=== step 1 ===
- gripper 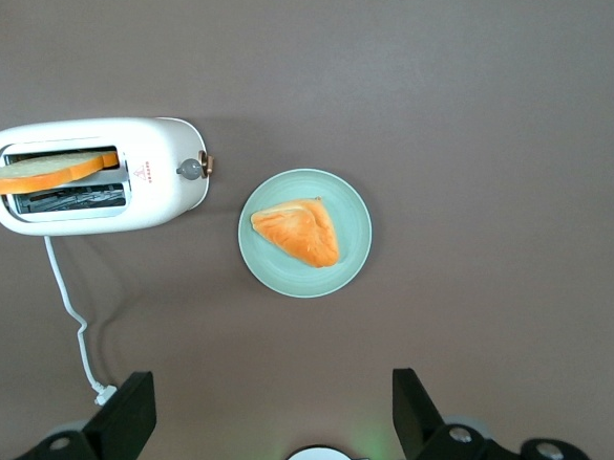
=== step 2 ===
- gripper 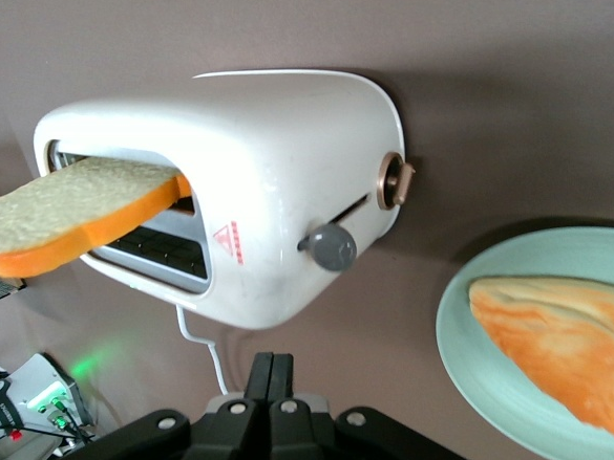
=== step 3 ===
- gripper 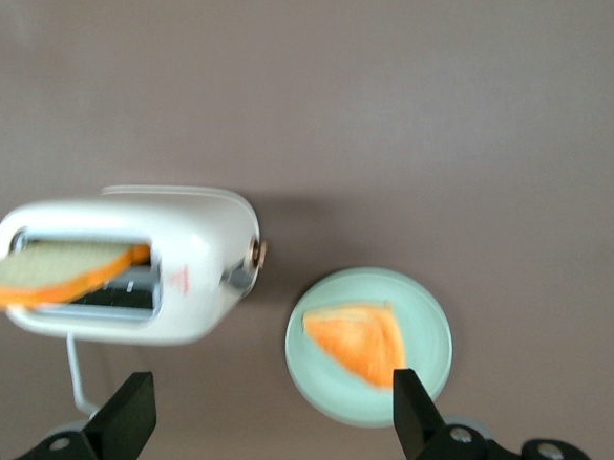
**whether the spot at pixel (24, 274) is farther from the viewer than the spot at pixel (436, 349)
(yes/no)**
No

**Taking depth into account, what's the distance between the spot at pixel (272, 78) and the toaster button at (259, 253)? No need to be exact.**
21 centimeters

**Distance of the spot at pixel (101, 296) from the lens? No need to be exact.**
39 centimeters

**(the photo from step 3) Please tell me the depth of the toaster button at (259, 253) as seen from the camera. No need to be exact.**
46 centimeters

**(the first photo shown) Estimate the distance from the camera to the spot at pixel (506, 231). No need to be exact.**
63 centimeters

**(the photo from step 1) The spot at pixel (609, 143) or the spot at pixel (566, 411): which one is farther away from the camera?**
The spot at pixel (566, 411)

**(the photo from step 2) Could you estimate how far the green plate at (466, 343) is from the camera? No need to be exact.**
33 centimeters

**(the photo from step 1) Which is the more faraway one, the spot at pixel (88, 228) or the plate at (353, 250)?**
The plate at (353, 250)

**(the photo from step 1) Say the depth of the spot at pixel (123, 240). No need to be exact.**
63 centimeters

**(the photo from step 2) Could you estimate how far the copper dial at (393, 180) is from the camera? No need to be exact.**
27 centimeters

